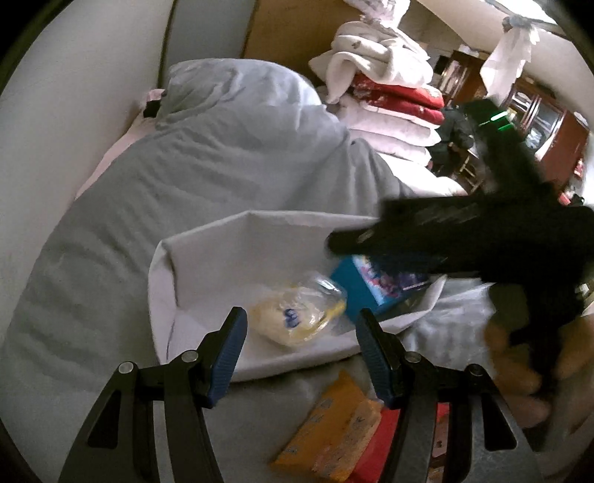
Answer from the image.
**Question:** what depth is the grey-blue duvet at pixel column 204, row 167 at
[A] 297 mm
[B] 175 mm
**Answer:** A

**Question:** Compute the depth of the white fabric bin at pixel column 260, row 223 in camera coordinates.
[A] 228 mm
[B] 428 mm
**Answer:** A

**Question:** What's the distance to the surface at column 317, row 180 from the camera position?
[A] 217 mm
[B] 400 mm
**Answer:** B

**Question:** Depth estimate for the blue picture box at pixel column 375, row 286, please.
[A] 129 mm
[B] 1157 mm
[C] 557 mm
[D] 268 mm
**Answer:** D

**Question:** Report the depth value at the orange packet at pixel column 330, row 427.
[A] 251 mm
[B] 120 mm
**Answer:** B

**Question:** Depth check: is the surface at column 464, row 408 in front of the surface at column 221, row 336 from the camera's point of view?
[A] No
[B] Yes
**Answer:** B

**Question:** checking depth order, the surface at column 212, row 103 or the surface at column 426, row 186 nearer the camera?
[A] the surface at column 212, row 103
[B] the surface at column 426, row 186
**Answer:** A

**Question:** Compare the depth of the surface at column 452, row 199 and the surface at column 204, row 141. Which is farther?
[A] the surface at column 452, row 199
[B] the surface at column 204, row 141
**Answer:** B

